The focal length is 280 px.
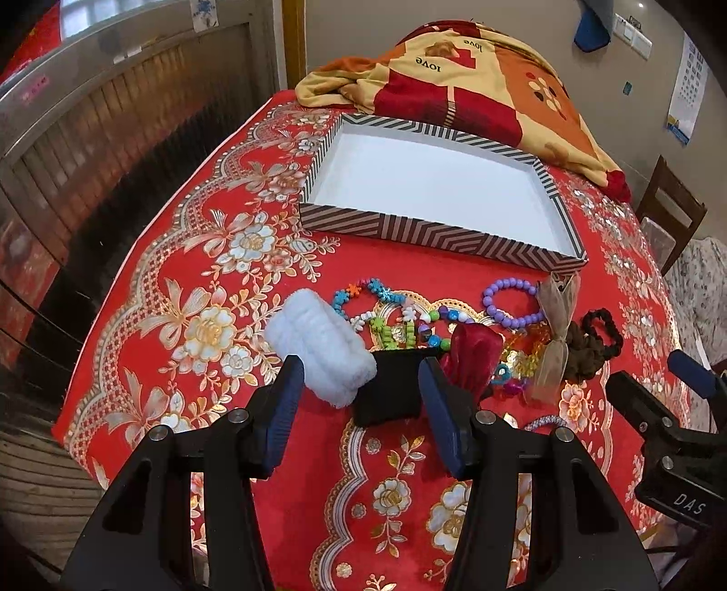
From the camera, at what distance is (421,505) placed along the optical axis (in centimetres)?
16.0

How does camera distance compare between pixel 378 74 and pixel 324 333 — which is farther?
pixel 378 74

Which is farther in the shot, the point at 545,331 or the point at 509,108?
the point at 509,108

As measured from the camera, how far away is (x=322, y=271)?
25.4 cm

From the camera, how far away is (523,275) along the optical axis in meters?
0.267

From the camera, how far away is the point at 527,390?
0.194m

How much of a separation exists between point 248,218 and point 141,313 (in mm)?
156

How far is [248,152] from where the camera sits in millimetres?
357

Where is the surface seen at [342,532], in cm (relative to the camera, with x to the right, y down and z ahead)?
(-1.2, 16.6, 14.7)

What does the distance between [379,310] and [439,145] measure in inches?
11.50

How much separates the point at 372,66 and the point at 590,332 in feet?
1.855

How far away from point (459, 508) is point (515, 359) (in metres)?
0.137

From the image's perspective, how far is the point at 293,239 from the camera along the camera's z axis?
27.2cm

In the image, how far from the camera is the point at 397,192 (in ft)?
1.031

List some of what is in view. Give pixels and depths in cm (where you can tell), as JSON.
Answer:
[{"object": "dark red scrunchie", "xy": [472, 354], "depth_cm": 16.0}, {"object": "black band", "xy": [390, 386]}, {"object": "white puff", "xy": [318, 349], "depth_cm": 17.3}]

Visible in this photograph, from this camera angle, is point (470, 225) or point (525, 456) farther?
point (470, 225)

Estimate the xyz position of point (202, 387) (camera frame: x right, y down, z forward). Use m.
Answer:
(-0.127, 0.073, 0.194)

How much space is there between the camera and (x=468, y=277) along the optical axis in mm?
261
